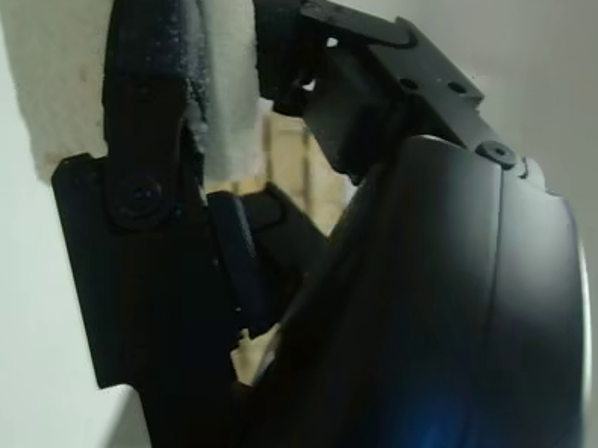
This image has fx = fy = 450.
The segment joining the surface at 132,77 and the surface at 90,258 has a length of 3.2 centimetres.
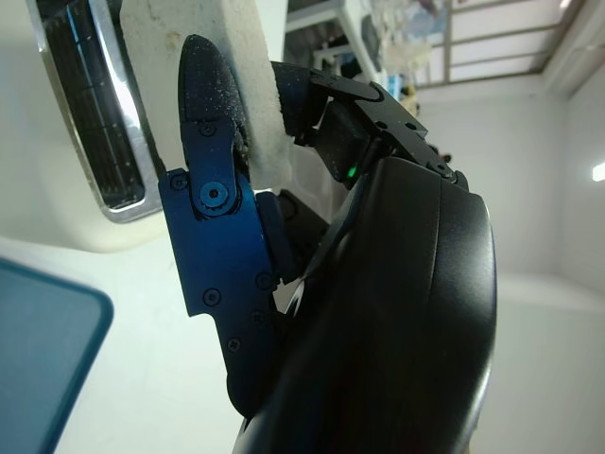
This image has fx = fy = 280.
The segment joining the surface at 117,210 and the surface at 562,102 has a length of 502.4 centimetres.
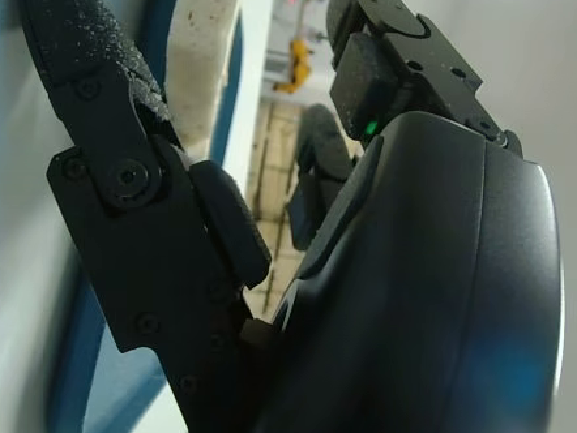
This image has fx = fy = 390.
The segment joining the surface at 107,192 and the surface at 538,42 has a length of 370.7 centimetres.
